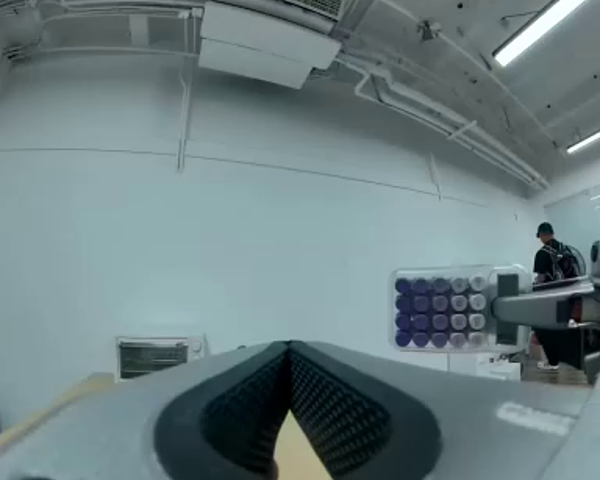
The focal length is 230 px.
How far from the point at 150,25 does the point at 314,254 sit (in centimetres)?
222.1

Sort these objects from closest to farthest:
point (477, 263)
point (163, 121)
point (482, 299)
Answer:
point (482, 299)
point (163, 121)
point (477, 263)

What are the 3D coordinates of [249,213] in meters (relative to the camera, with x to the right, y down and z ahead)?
(-0.328, -0.172, 1.491)

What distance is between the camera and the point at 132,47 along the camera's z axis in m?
1.232

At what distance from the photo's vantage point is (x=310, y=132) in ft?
6.152

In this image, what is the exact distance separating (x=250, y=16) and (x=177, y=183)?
1.174 metres

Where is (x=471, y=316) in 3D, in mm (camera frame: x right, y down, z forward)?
(182, 82, 219)

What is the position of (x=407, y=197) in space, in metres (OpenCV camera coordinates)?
(1.020, -0.393, 2.138)

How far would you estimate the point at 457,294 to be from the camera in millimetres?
228

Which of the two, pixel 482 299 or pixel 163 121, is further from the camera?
pixel 163 121

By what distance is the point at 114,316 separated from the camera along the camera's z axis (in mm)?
1036

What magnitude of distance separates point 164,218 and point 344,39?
1890 millimetres

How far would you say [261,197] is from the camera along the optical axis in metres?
1.552

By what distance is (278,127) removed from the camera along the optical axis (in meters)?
1.766

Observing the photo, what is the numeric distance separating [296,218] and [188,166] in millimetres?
807

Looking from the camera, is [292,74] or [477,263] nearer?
[292,74]

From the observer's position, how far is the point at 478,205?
273.4 centimetres

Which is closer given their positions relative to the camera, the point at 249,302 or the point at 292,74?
the point at 249,302

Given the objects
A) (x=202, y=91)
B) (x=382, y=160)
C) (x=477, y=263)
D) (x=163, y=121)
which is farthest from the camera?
(x=477, y=263)

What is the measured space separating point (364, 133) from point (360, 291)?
58.57 inches

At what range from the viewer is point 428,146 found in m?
2.561

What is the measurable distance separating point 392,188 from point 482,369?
1.854 metres

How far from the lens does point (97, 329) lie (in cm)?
97.9
